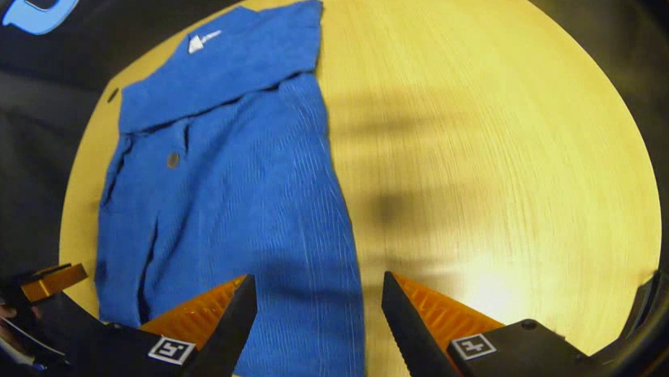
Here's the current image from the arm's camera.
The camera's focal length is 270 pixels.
Looking at this photo, what's the depth of the point at x=440, y=19? A rough figure will do.
Depth: 25 centimeters.
For the log: distance between the point at x=226, y=270 and the point at x=149, y=257? A rough figure will do.
It comes to 11 centimeters.
checking depth order, the point at x=226, y=270 or the point at x=166, y=118 nearer the camera?
The closer one is the point at x=226, y=270.
Which one is closer up, the point at x=121, y=222 or the point at x=149, y=257?
It looks like the point at x=149, y=257 is nearer.
Find the depth of the point at x=241, y=150. A rough figure will do.
25 centimeters from the camera.
Can you tell if the point at x=174, y=170 is more than 20 centimeters away from the camera? Write 1 for yes and 0 for no.
1
